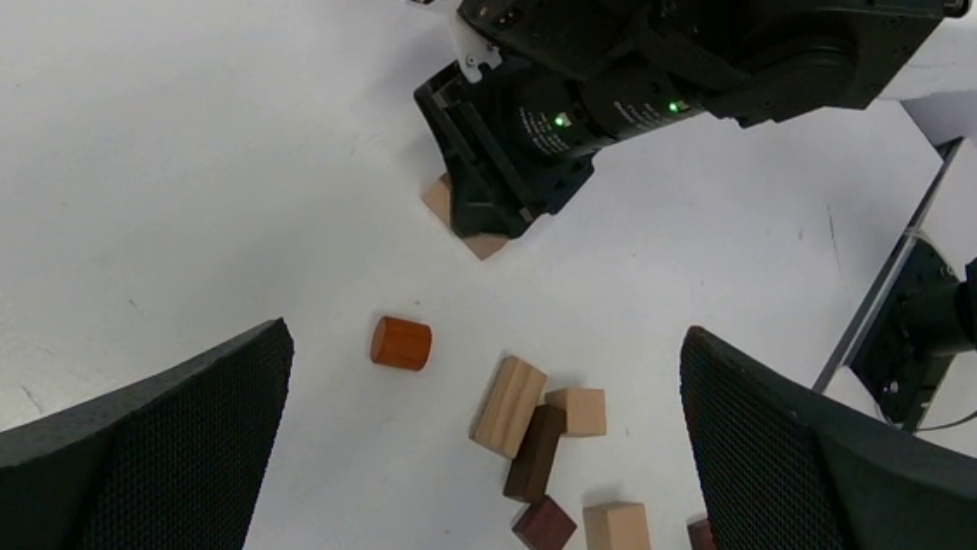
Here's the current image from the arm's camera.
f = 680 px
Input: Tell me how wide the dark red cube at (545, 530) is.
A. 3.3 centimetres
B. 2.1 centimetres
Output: A
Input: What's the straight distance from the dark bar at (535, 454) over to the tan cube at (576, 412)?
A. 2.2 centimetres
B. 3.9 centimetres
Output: B
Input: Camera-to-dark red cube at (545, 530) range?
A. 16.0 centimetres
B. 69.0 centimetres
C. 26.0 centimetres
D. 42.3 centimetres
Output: D
